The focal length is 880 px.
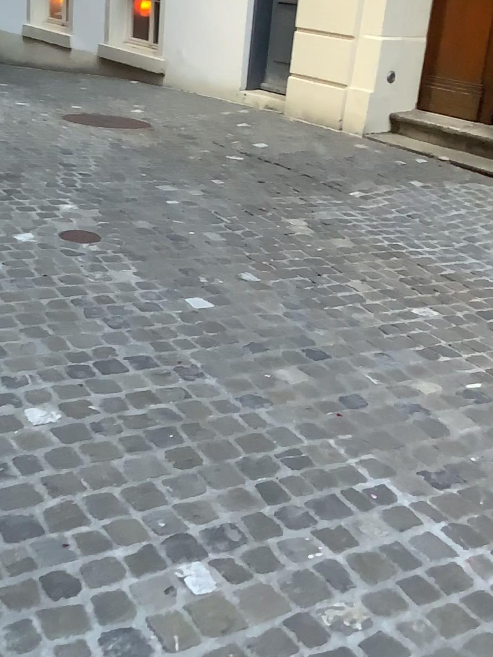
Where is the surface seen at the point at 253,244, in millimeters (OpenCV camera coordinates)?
(32, -390, 4059)

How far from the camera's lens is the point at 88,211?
4084mm

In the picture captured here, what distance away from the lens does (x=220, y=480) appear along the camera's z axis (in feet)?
7.34

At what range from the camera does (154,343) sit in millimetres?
2909

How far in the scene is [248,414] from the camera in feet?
8.47

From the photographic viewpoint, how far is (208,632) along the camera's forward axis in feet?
5.70

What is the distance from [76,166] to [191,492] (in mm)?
3040

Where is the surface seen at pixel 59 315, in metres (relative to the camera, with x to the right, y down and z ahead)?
(-0.64, -0.05, 2.98)

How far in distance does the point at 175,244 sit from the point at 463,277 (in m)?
1.33

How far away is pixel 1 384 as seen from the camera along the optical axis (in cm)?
247

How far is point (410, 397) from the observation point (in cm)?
286

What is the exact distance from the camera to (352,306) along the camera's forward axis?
11.5 feet

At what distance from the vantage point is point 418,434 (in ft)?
8.67

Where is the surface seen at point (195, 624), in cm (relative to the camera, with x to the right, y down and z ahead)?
(-10, 57, 175)
